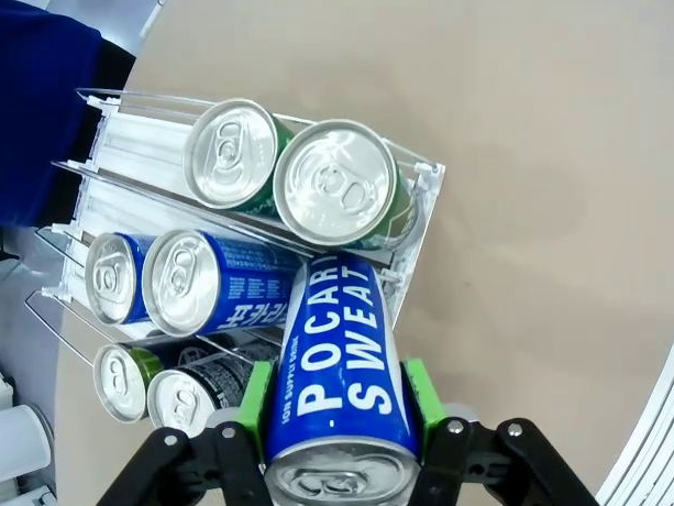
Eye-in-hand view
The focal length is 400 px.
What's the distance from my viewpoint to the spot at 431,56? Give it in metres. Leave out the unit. 0.283
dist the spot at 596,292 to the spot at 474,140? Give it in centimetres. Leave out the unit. 14.4
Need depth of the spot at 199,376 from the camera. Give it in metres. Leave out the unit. 0.197
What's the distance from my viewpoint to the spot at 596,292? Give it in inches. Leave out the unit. 9.7
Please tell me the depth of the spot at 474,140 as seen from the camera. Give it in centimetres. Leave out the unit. 27.3
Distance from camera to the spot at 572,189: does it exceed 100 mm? Yes
